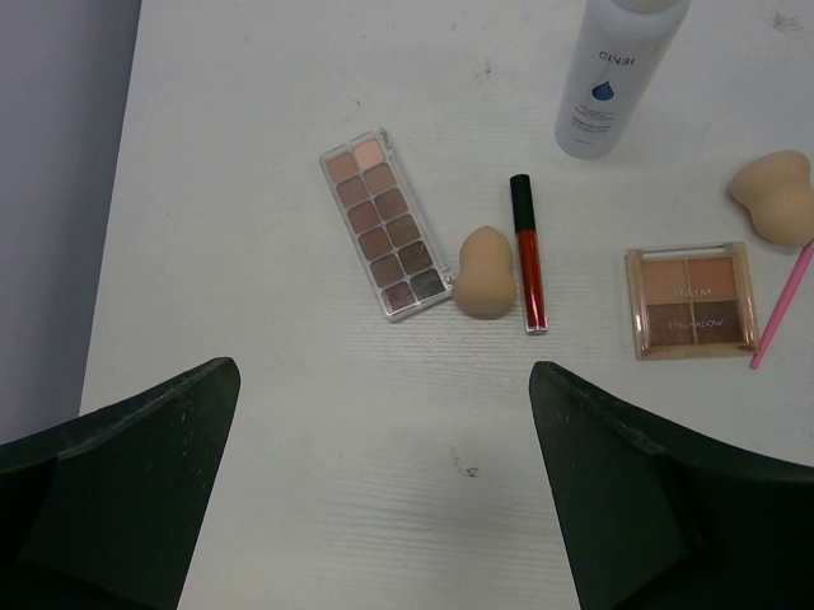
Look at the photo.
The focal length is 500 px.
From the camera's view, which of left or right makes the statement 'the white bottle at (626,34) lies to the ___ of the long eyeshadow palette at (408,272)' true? Right.
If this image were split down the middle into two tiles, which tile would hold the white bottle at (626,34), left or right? Right.
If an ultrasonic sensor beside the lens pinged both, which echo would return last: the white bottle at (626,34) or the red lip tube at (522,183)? The red lip tube.
